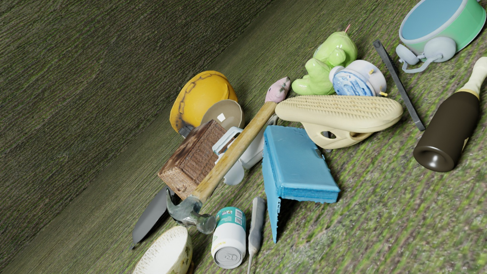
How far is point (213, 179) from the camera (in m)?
0.667
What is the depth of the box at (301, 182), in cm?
61.2
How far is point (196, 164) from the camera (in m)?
0.850
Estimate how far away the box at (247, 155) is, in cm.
76.1
